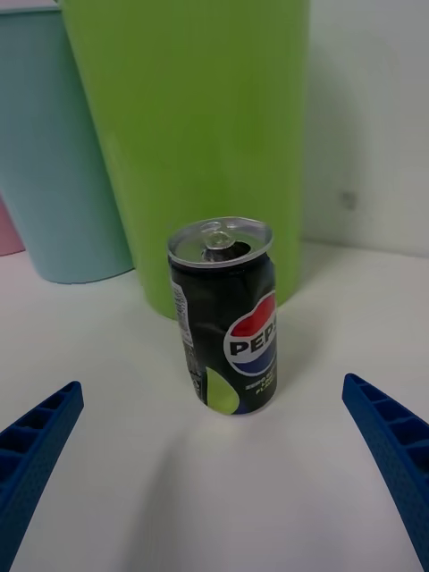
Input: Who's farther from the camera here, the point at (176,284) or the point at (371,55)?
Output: the point at (371,55)
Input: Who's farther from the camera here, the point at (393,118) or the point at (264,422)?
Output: the point at (393,118)
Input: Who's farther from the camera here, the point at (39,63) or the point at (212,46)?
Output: the point at (39,63)
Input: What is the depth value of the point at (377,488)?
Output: 6.4 in
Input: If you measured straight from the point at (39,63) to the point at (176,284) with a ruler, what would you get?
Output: 8.6 in
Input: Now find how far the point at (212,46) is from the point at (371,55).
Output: 6.4 in
